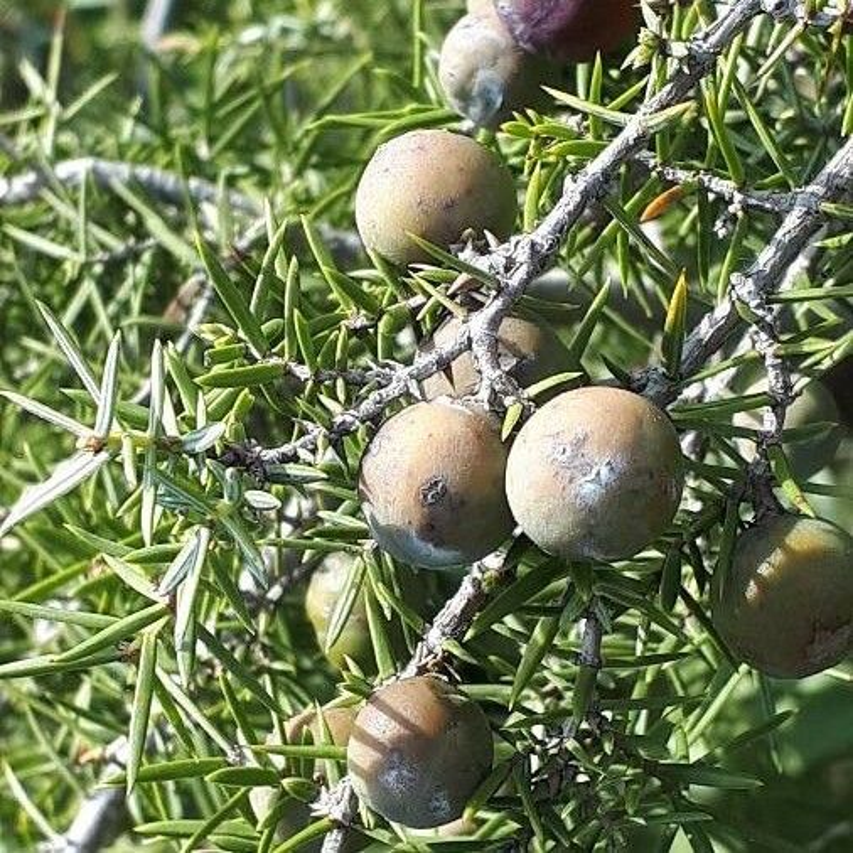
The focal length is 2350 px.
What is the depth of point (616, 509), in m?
0.181
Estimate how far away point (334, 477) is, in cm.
20.0
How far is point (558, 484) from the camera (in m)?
0.178
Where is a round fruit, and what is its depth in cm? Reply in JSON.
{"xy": [595, 474], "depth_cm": 18.1}
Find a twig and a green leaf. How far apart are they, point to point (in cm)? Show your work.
Twig: pixel (730, 187), depth ≈ 20.9 cm
Green leaf: pixel (140, 707), depth ≈ 19.5 cm
Gap in the image plane ≈ 6.8 cm
Depth gap = 20.9 - 19.5 = 1.4 cm
Total distance = √(gap in the image plane² + depth gap²) = √(6.8² + 1.4²) = 6.9 cm
